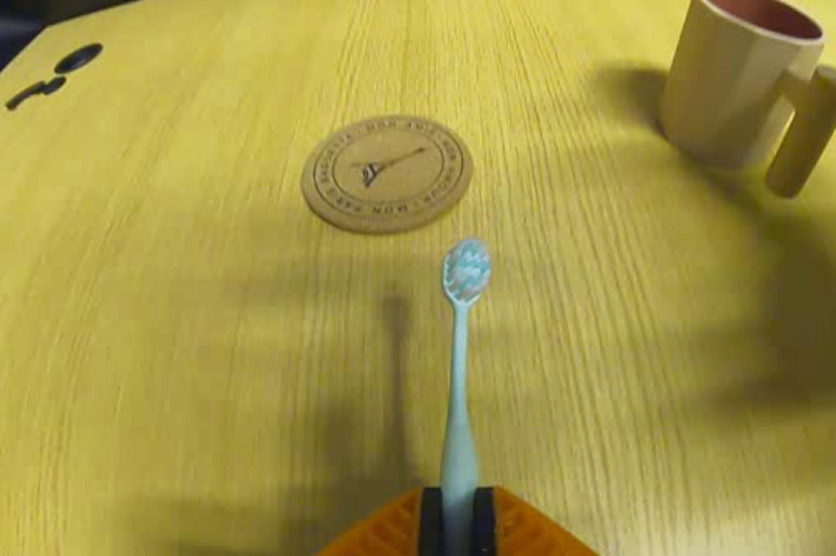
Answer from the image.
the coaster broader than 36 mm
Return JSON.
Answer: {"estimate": true}
